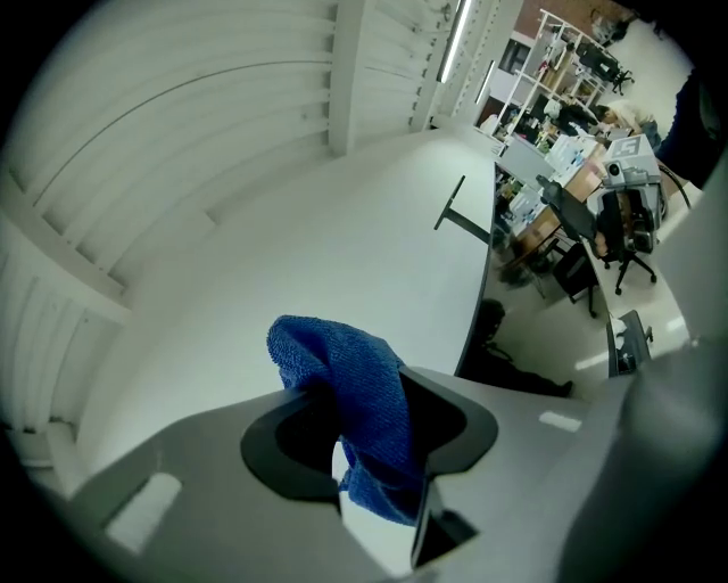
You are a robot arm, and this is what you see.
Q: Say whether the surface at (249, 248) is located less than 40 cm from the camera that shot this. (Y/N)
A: N
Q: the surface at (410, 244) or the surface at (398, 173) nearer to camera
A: surface at (410, 244)
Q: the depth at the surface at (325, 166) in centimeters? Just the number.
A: 110.9
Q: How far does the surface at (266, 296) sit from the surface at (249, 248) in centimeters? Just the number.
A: 27.8
